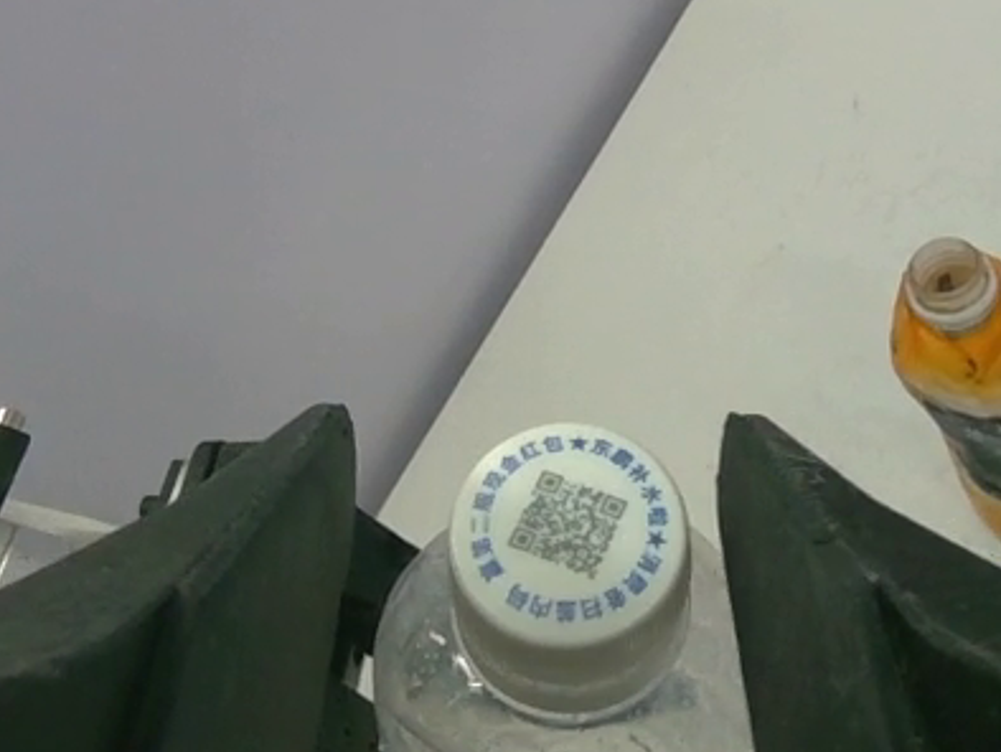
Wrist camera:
In the image, the white cap near [567, 514] is, relative to the orange bottle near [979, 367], on the left.
In distance from the camera, the orange bottle compared with the white cap near [567, 514] is farther.
